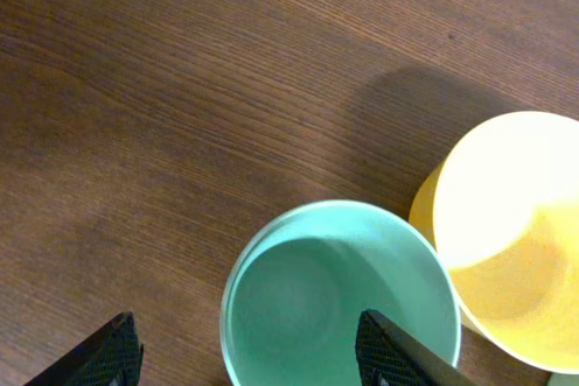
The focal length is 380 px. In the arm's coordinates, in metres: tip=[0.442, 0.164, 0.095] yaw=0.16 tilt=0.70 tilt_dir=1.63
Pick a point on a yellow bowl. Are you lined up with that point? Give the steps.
Yellow bowl: pixel (516, 213)
Where the gripper would land if lowered vertically: (234, 313)
Offset right in the picture: about 0.166 m
Offset up in the picture: about 0.056 m
Picture right, in the arm's axes = (cos(yaw), sin(yaw)) = (cos(0.16), sin(0.16)) = (0.987, 0.159)
Picture up, in the arm's axes = (-sin(yaw), cos(yaw)) = (-0.159, 0.987)
Move = offset right * picture right + offset up * picture up = 0.166 * (0.987, 0.159) + 0.056 * (-0.159, 0.987) = (0.155, 0.082) m
New position = tip + move = (0.442, 0.164) + (0.155, 0.082) = (0.597, 0.246) m
Distance to move = sqrt(0.155^2 + 0.082^2) = 0.175 m
Lined up (within 0.02 m)? 0.175 >= 0.02, so no
